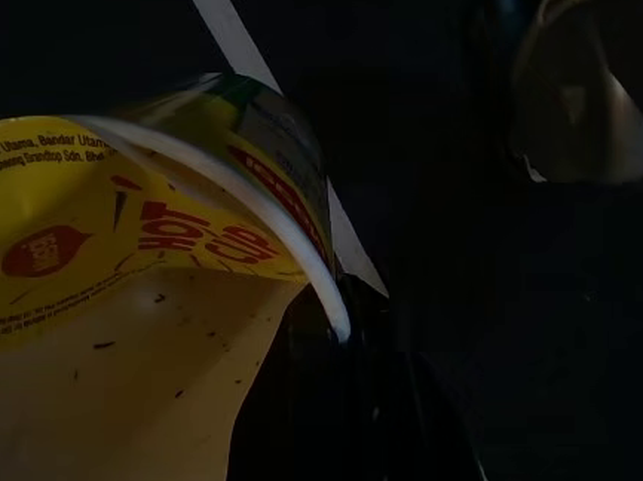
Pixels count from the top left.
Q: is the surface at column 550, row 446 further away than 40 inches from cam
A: nope
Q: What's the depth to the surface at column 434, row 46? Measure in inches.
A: 21.4 inches
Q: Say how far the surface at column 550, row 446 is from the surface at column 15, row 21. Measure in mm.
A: 727 millimeters
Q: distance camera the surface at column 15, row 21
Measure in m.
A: 0.596 meters
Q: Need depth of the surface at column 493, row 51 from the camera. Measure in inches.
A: 21.1 inches
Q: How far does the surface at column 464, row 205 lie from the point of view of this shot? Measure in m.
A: 0.594 meters
